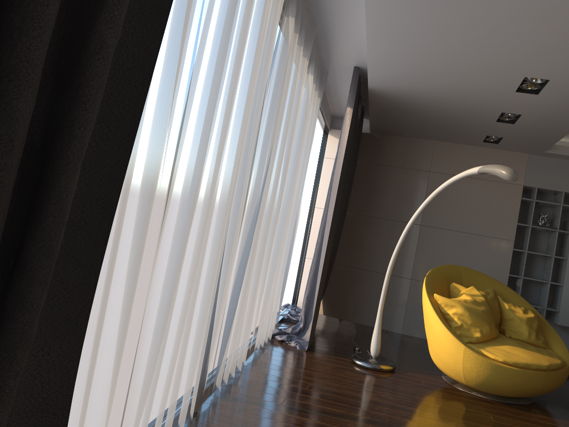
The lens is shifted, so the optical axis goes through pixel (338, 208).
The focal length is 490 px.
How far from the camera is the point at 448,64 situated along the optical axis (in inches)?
145

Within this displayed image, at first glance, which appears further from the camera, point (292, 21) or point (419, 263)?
point (419, 263)

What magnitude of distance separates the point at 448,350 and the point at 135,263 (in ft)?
9.48

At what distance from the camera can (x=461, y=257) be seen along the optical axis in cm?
611

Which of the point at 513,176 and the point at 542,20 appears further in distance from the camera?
the point at 513,176

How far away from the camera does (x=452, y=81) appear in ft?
13.2

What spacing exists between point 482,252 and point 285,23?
404 centimetres

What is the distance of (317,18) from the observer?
12.3 ft

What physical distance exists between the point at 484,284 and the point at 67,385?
4.39m

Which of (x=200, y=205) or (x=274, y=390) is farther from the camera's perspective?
(x=274, y=390)

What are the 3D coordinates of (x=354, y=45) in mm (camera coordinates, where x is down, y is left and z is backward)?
(-1380, -141, -4132)

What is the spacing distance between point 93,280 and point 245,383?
8.03ft

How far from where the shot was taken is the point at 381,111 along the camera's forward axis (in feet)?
17.6

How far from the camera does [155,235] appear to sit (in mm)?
1737

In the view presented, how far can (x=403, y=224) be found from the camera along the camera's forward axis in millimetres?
6289

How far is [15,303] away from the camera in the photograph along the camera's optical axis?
2.75 ft

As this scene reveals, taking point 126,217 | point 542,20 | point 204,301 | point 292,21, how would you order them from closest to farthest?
point 126,217
point 204,301
point 542,20
point 292,21

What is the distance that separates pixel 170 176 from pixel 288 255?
3.11m

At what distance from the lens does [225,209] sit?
94.7 inches

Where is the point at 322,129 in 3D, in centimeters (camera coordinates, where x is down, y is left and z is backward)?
(-103, 20, -634)

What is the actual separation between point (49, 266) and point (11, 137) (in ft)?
0.78

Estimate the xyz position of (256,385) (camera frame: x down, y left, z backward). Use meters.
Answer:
(1.19, 0.55, -3.28)

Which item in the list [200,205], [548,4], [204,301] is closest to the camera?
[200,205]
